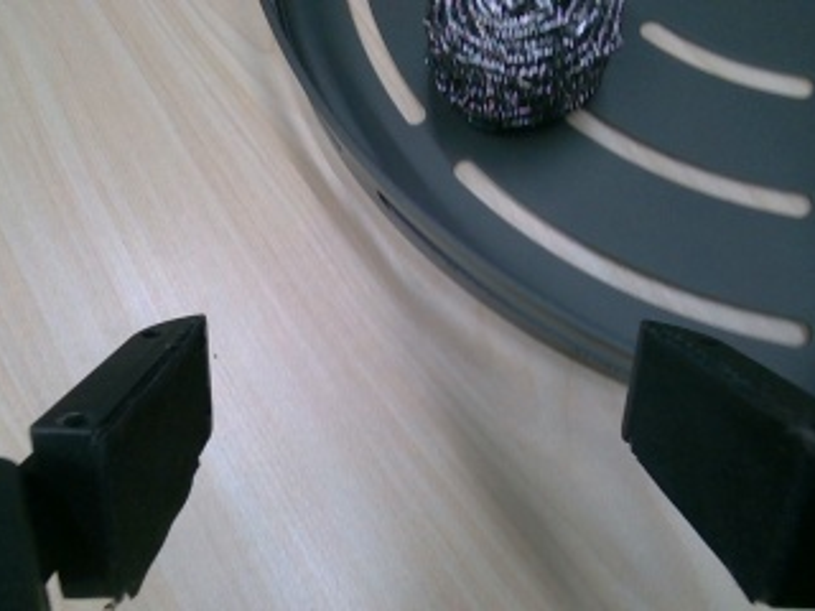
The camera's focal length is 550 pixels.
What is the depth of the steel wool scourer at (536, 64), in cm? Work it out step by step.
Physical size ≈ 5.2 cm
Edges: (429, 64), (604, 64)
Apparent size = 604 − 429 = 175 px
Depth = focal length × physical size ÷ apparent size = 550 × 5.2 ÷ 175 = 16.3 cm
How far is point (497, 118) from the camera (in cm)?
17.6
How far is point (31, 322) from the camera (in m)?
0.211
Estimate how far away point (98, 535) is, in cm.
6.6
